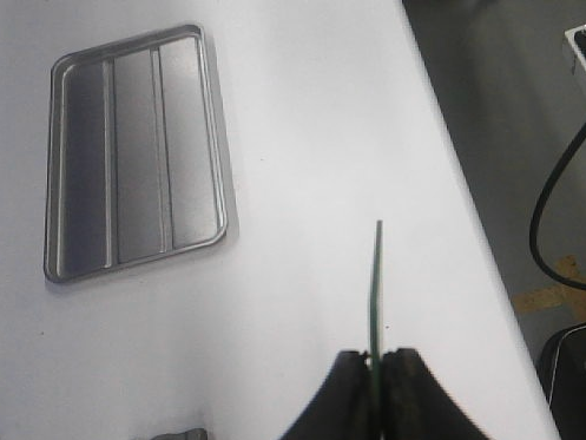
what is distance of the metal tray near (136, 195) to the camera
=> 46.6 centimetres
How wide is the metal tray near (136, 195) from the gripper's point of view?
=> 14.3 centimetres
